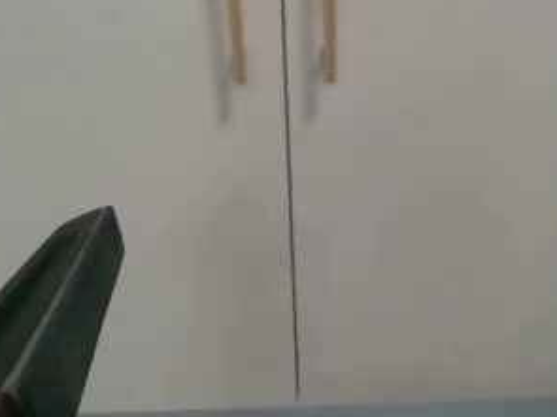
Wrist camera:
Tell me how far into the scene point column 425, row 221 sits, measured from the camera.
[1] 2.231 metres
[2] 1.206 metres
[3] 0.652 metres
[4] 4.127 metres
3
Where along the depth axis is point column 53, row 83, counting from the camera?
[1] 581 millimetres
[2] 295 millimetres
1
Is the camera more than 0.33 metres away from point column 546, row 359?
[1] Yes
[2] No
1
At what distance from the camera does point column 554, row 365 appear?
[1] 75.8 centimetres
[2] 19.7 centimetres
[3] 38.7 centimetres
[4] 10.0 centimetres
1
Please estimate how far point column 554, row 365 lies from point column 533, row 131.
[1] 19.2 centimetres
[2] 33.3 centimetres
2
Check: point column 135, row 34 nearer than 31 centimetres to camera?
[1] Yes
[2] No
2
